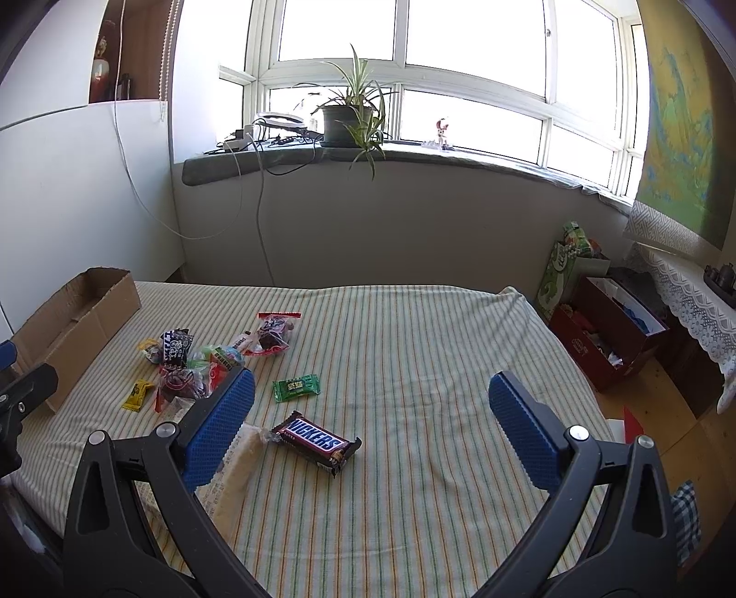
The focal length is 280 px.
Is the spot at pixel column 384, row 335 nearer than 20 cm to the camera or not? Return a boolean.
False
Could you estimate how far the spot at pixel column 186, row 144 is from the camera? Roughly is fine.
Approximately 66 cm.
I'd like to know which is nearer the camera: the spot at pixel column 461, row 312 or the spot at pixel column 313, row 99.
The spot at pixel column 461, row 312.
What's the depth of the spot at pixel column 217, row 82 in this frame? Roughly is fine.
Approximately 73 cm.
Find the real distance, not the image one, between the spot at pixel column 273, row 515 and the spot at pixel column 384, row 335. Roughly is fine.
Approximately 24 cm.
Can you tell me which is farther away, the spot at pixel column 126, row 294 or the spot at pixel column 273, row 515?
The spot at pixel column 126, row 294.
